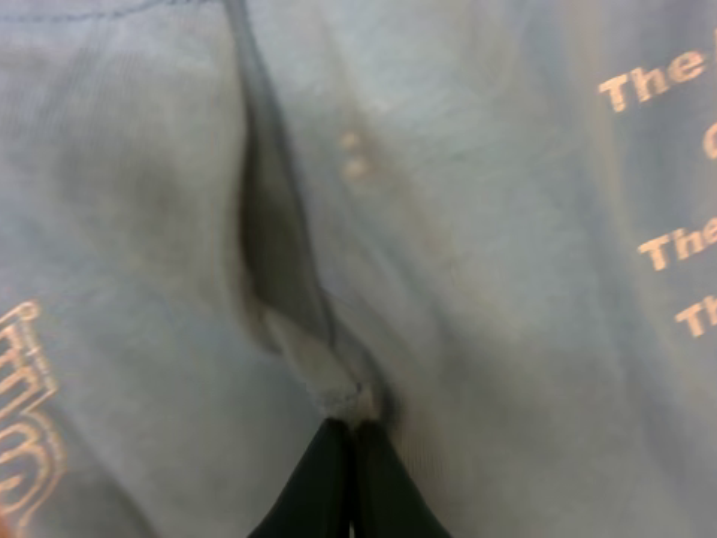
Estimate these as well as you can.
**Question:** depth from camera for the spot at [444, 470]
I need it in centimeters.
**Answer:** About 11.3 cm.

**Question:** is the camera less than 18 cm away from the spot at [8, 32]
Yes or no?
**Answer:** Yes.

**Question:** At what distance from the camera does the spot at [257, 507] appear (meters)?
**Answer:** About 0.106 m.

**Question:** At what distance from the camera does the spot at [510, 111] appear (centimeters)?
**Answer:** Approximately 11.0 cm.

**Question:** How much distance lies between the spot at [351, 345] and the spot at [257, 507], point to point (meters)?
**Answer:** Estimated: 0.041 m.

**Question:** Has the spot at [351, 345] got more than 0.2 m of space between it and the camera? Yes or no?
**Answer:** No.

